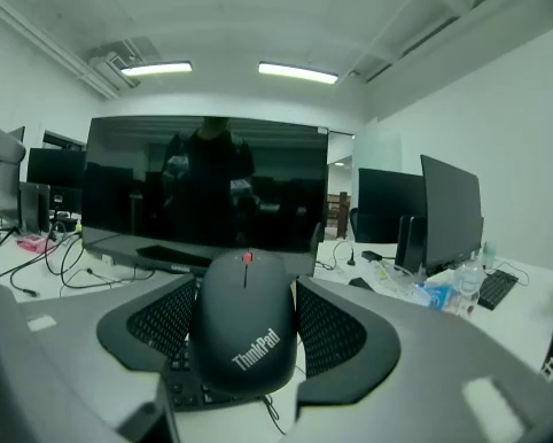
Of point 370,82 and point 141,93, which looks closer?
point 141,93

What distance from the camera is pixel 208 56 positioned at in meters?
2.152

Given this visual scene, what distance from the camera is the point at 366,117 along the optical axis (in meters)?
2.940

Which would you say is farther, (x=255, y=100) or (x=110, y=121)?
(x=255, y=100)

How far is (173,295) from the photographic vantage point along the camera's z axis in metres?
0.069

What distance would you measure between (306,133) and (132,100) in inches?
151.25

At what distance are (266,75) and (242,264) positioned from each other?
3544mm

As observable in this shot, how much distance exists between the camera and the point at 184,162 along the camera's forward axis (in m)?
0.316

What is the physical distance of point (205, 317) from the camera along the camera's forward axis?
0.078m

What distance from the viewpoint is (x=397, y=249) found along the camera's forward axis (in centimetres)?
67.7

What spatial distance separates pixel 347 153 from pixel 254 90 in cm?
208.0

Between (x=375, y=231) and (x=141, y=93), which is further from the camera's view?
(x=141, y=93)

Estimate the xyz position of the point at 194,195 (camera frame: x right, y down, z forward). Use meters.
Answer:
(-0.171, -0.052, 0.333)

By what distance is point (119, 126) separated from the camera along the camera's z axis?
268mm

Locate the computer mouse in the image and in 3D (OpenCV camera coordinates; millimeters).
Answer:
(246, 328), at (-13, 50, 74)

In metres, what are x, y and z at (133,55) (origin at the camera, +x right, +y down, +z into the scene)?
(-2.092, -2.461, 1.312)

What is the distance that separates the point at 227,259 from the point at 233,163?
0.286 meters

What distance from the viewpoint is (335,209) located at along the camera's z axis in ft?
10.888
